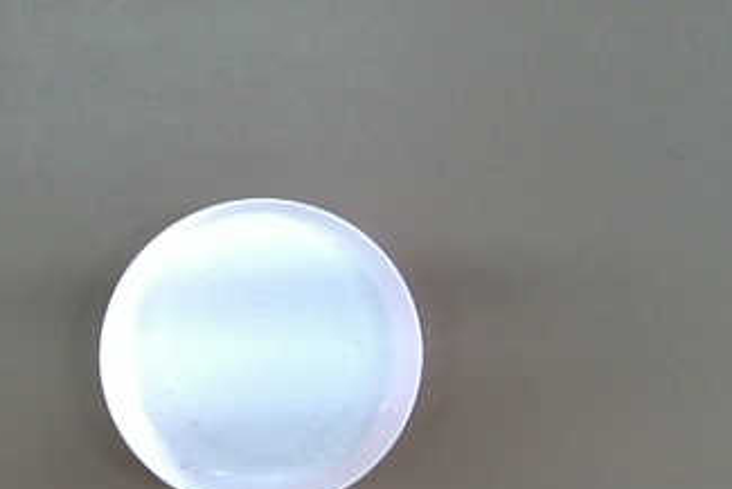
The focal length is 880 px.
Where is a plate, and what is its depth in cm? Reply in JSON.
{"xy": [260, 359], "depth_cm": 51.7}
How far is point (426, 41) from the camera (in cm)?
47.9
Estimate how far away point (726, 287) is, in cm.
51.7
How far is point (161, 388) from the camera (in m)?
0.519
